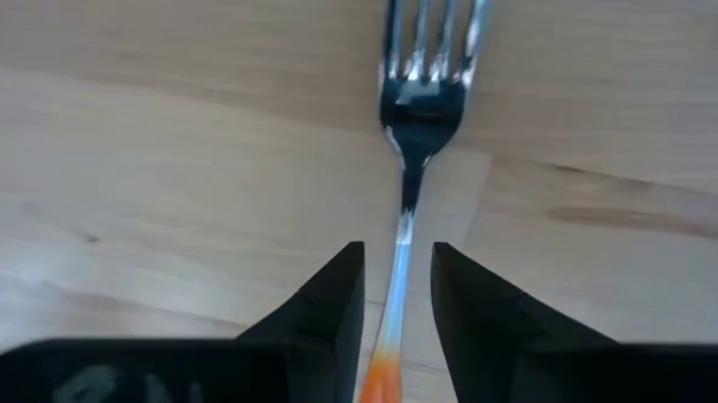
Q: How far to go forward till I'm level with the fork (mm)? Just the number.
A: 16
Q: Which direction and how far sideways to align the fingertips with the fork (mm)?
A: right by 6
